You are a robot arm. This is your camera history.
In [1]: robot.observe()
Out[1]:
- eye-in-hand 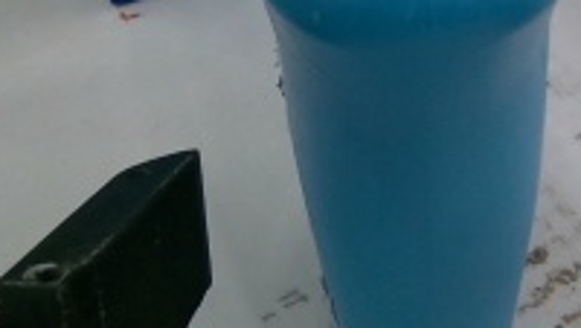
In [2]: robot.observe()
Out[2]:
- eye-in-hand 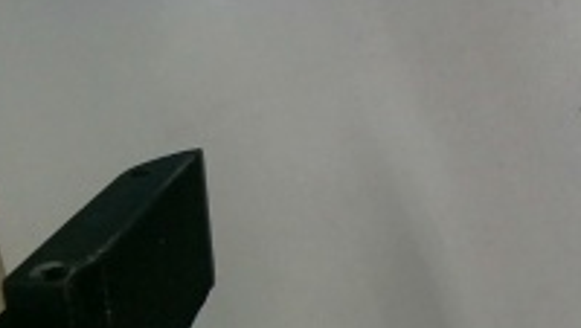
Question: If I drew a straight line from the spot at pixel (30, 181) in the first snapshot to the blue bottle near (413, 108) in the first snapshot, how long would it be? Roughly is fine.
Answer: 22 cm

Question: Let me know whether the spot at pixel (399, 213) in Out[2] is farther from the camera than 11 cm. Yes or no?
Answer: Yes.

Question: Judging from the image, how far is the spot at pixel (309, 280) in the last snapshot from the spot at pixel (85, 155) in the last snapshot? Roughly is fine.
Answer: Straight line: 9 cm.

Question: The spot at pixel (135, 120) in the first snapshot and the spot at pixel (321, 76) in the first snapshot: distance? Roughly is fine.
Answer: About 21 cm.

